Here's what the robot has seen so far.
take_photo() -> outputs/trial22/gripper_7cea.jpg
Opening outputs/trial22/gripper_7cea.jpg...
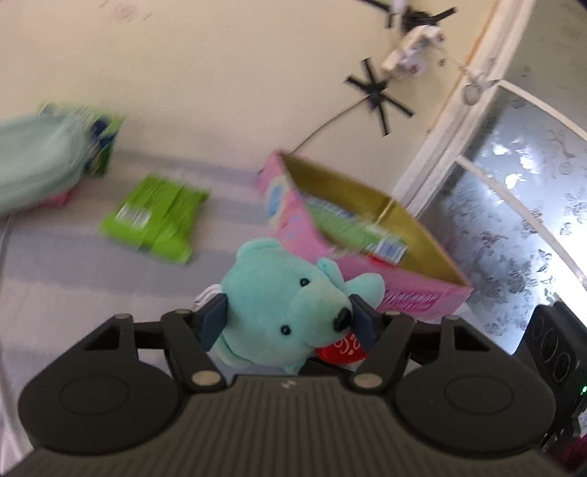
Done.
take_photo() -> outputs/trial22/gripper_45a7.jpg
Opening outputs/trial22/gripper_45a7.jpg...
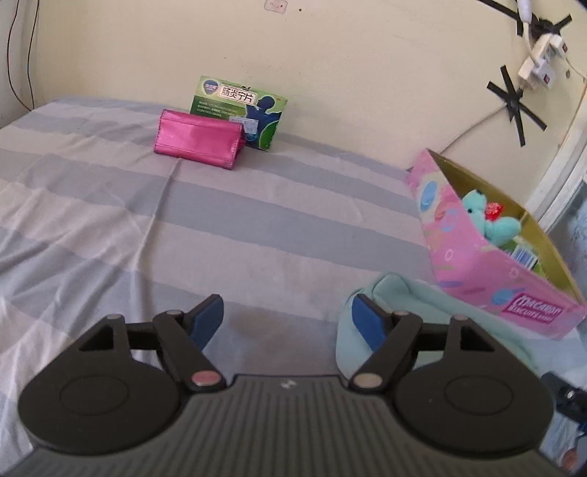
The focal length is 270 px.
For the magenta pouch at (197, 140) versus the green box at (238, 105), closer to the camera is the magenta pouch.
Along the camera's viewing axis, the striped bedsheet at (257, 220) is 251 mm out.
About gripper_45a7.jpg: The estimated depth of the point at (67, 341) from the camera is 118 mm.
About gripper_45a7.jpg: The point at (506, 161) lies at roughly 475 mm from the camera.
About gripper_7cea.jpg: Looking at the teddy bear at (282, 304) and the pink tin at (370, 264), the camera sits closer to the teddy bear.
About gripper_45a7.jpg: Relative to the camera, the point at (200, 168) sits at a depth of 289 mm.
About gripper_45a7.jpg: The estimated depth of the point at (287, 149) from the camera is 396 mm.
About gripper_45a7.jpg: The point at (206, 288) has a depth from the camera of 183 mm.
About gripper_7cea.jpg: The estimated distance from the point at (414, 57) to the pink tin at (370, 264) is 437 mm.
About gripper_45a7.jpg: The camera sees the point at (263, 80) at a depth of 407 mm.
